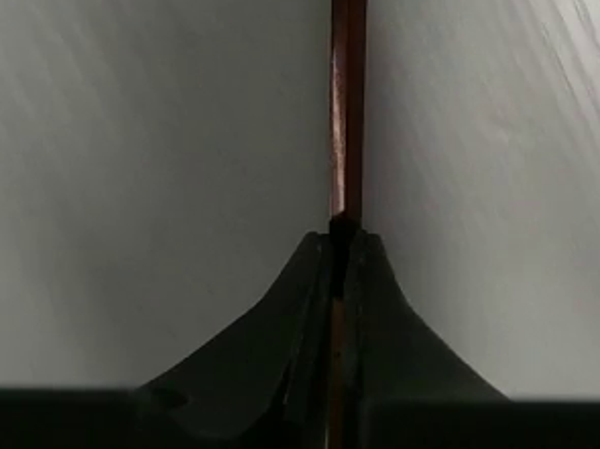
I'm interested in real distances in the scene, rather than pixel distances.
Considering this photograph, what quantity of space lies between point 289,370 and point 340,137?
0.065 meters

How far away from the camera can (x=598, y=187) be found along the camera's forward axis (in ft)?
0.460

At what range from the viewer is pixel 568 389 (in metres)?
0.157

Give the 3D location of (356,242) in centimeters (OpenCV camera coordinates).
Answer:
(1.0, 0.3, 13.6)

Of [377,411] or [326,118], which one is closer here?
[377,411]

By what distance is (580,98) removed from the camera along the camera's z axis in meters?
0.134

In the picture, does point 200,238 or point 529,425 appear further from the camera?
point 200,238

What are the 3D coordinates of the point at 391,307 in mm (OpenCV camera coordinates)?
(12, 11, 106)

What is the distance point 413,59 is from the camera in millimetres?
136

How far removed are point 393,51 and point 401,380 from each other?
7.2cm

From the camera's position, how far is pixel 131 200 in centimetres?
15.4

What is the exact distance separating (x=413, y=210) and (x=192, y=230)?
1.67 inches

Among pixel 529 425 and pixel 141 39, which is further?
pixel 141 39

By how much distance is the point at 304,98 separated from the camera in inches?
5.57

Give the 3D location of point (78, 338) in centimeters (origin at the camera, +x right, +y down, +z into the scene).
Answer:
(-4.4, 2.3, 16.8)

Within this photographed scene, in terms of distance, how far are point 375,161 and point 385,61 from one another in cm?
1.8

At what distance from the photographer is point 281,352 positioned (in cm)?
9.1

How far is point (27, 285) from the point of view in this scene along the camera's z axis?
165 millimetres

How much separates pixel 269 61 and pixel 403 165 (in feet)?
0.100

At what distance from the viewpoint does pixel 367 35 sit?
0.136 meters
